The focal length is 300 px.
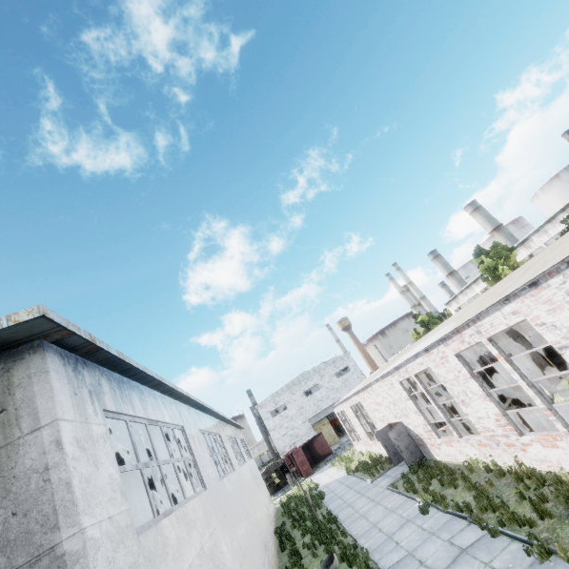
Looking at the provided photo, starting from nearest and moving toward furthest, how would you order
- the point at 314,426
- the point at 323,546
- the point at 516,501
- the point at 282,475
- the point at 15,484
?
the point at 15,484 → the point at 516,501 → the point at 323,546 → the point at 282,475 → the point at 314,426

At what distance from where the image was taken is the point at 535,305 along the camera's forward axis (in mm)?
7729

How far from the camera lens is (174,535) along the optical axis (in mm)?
5988

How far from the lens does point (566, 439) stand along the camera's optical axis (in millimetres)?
8605

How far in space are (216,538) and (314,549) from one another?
379 inches

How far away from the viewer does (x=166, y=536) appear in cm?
563

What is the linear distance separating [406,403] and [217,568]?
12507 millimetres

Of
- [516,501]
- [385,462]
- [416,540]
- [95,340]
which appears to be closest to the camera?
[95,340]

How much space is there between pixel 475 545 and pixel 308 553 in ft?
31.7

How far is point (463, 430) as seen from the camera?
1492cm

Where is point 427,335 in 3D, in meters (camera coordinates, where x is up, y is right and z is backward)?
(-3.28, 9.06, -19.21)

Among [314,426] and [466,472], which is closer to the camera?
[466,472]

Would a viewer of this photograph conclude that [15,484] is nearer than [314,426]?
Yes

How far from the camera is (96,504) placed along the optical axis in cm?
415

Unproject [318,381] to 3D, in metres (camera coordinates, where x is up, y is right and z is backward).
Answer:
(-16.90, 6.00, -52.75)

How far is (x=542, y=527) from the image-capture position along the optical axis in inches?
302

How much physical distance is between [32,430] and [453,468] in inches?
649

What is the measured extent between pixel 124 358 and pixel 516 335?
14417 millimetres

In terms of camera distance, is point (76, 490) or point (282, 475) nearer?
point (76, 490)

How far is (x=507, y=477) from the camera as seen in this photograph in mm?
10778

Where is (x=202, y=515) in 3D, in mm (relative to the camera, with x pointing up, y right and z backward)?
(-6116, -2158, -8109)

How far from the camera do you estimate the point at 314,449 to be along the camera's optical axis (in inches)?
1648

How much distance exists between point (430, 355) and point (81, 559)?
1251cm
